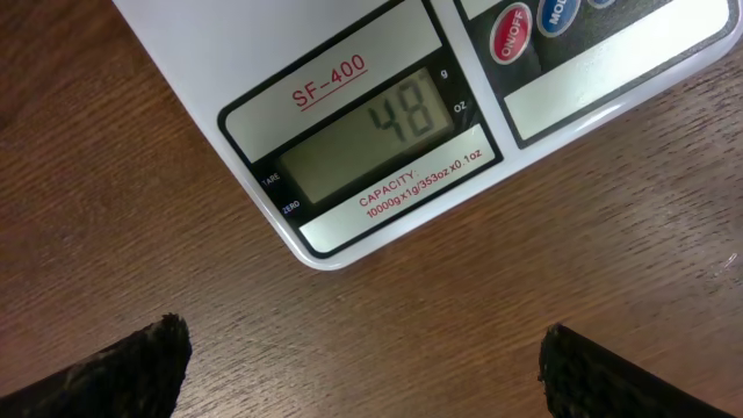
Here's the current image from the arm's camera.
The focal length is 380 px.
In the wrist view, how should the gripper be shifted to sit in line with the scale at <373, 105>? Right by 1 mm and up by 51 mm.
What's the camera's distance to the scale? ~109 mm.
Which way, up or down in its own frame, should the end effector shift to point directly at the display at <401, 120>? Up.
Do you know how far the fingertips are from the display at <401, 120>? ~63 mm.
